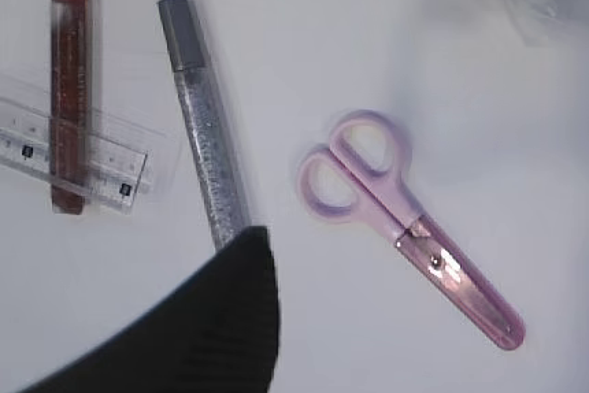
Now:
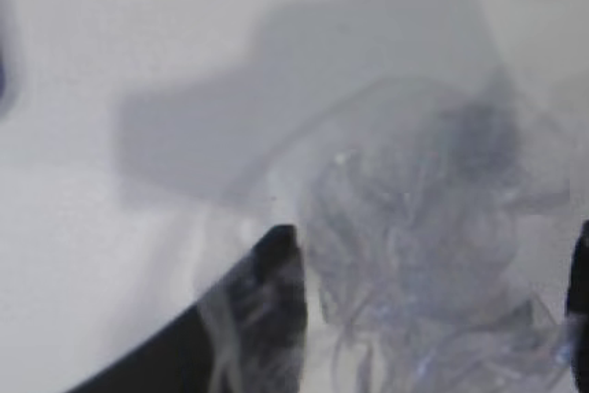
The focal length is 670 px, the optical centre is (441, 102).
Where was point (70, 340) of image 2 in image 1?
[350, 45]
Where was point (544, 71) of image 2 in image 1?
out of view
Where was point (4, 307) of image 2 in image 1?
[319, 39]
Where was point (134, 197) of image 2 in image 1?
out of view
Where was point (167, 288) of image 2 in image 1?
[382, 7]
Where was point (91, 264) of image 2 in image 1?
[347, 8]
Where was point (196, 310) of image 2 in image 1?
on the gripper
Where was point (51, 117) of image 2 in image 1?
out of view
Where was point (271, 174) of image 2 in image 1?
out of view
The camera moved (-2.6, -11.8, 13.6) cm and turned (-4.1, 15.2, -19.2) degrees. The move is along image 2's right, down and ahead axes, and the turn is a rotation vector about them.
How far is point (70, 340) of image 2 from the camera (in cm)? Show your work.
Match in image 1: (350, 45)
Lens distortion: small
With the camera's turn undone = (350, 45) rotated by (4.1, -15.2, 19.2) degrees = (194, -69)
Shift in y = -69 − 340 = -409 px
Pixels from centre = -69 − 102 = -171 px
Depth = (focal length × move down − pixels from centre × move ahead) / shift = (670 × (-11.8) − (-171) × 13.6) / (-409) = (-7906 − (-2325.6)) / (-409) = -5580.4 / (-409) = 13.6 cm
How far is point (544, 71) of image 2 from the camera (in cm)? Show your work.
Match in image 1: out of view, so can't triangulate
Depth by eye ≈ 13.9 cm
